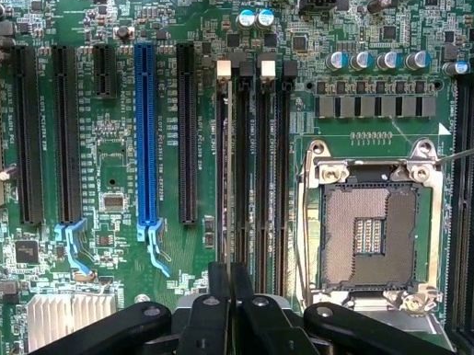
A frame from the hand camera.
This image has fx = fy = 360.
For a two-finger grasp, how wide is the empty processor socket at (369, 231), in cm? Just the number. 4.9
Depth of the empty processor socket at (369, 231) from the viewer, in cm? Just the number. 19.2
